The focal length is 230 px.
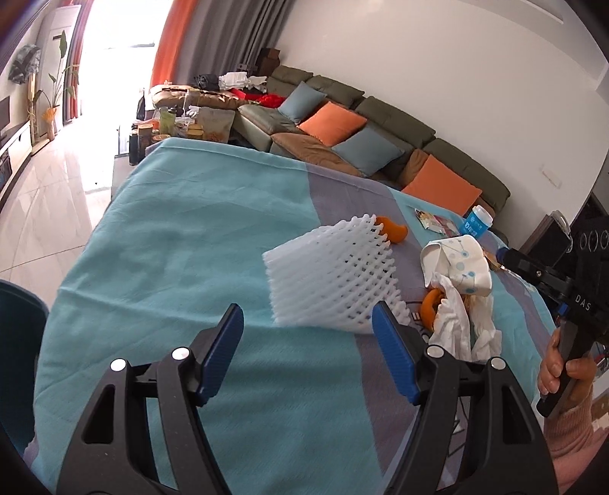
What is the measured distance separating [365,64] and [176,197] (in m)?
2.498

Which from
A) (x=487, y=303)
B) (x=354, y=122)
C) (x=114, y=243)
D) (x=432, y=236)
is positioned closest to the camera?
(x=114, y=243)

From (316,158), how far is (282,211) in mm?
1260

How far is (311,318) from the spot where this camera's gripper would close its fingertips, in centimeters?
3.2

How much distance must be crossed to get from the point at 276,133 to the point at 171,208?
1633mm

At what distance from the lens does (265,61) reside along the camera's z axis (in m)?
2.520

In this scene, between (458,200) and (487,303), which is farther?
(458,200)

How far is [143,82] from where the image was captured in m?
2.036

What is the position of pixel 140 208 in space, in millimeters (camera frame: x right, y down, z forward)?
(-155, -33, 176)

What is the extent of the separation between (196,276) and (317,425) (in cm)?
13.4

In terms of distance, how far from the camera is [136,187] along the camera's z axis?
0.187 meters

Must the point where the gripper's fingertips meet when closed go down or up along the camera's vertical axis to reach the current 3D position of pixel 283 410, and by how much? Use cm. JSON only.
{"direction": "down", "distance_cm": 6.5}

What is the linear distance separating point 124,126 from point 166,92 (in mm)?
656

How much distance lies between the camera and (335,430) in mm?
112

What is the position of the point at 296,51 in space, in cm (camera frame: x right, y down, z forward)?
(-14.5, -262.6, 237.3)

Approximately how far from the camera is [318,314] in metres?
0.158

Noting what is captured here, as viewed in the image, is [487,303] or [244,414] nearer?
[244,414]

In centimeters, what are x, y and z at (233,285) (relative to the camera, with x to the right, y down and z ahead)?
(-5.5, 3.0, 16.9)

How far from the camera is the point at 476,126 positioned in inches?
50.83

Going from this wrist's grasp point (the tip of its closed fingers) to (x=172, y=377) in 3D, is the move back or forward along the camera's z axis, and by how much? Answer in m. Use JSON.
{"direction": "back", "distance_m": 0.075}

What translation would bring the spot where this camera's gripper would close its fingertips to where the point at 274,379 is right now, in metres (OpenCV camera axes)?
(-0.020, 0.049, -0.004)

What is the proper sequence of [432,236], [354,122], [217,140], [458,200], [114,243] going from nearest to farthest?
[114,243] < [432,236] < [217,140] < [458,200] < [354,122]

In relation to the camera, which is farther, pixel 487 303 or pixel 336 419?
pixel 487 303

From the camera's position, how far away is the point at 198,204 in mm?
209

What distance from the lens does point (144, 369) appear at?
0.062m

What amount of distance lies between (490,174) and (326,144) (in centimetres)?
130.7

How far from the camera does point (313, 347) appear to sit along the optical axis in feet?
0.497
